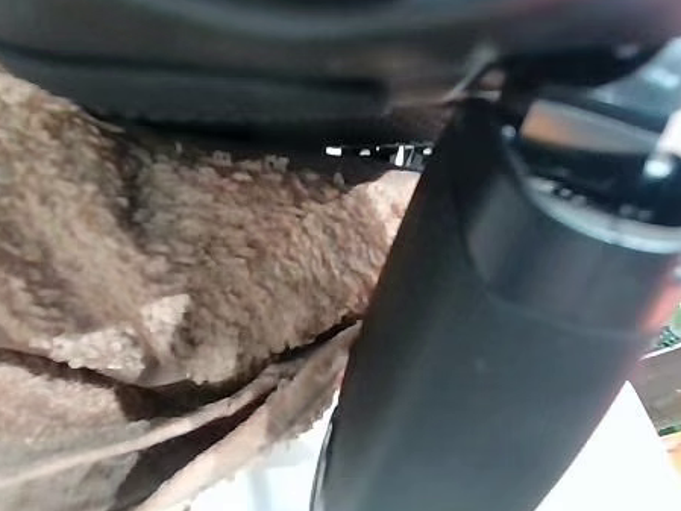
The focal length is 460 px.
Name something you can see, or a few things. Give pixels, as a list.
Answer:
- cloth [9, 310]

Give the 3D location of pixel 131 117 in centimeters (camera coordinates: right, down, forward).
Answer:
(-3.3, -2.2, 7.2)

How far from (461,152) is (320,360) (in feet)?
0.15

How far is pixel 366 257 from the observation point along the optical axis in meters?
0.09

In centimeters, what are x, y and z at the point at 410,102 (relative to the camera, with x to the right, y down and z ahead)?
(1.0, -2.1, 6.5)

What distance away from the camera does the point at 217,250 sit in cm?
8.0

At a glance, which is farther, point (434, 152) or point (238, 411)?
point (238, 411)

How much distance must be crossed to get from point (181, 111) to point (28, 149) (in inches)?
1.10

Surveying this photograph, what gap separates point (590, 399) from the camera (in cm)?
6.5

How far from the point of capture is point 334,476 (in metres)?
0.08

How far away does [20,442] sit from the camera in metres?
0.09

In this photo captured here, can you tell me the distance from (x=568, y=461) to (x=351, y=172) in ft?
0.19

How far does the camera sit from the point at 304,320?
0.09 meters

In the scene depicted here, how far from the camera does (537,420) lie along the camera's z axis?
0.07 meters

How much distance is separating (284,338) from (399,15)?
0.186 ft

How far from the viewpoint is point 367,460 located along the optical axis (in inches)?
3.05

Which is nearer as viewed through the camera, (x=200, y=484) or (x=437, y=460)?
(x=437, y=460)
